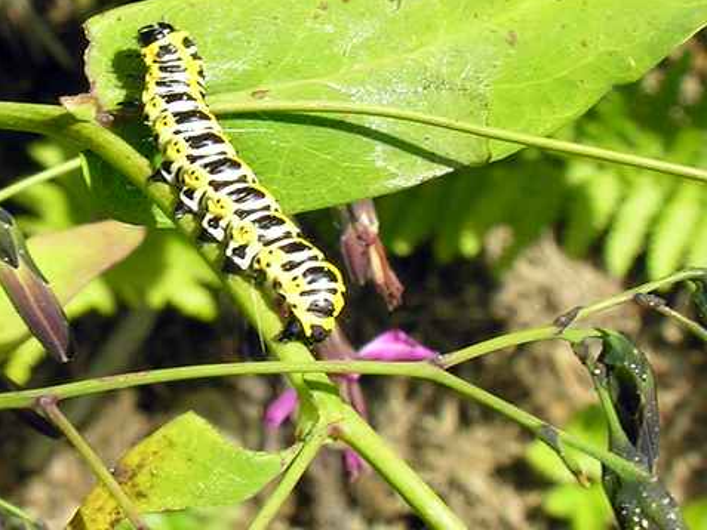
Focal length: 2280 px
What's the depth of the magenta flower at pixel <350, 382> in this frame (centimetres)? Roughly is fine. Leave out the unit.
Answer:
20
